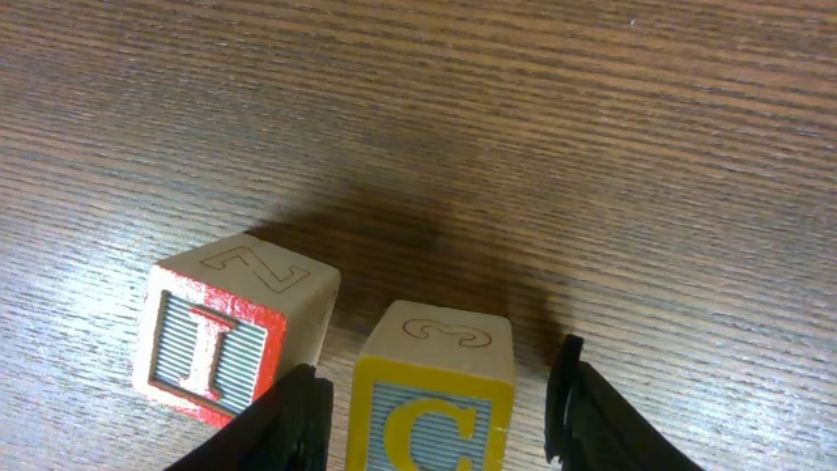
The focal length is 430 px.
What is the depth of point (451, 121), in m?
0.096
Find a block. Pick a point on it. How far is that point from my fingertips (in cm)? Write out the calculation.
Where the fingertips would meet: at (414, 390), depth ≈ 9.5 cm
Block: at (434, 368), depth ≈ 7.6 cm
Ahead = object depth - fingertip depth = 7.6 - 9.5 = -1.9 cm
Right of the fingertips ≈ 0.4 cm
Down from the fingertips ≈ -1.1 cm
Straight-line distance = sqrt(ahead^2 + right^2 + down^2) = sqrt((-1.9)^2 + 0.4^2 + (-1.1)^2) = 2.2 cm
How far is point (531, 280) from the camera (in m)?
0.099
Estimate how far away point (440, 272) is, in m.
0.103
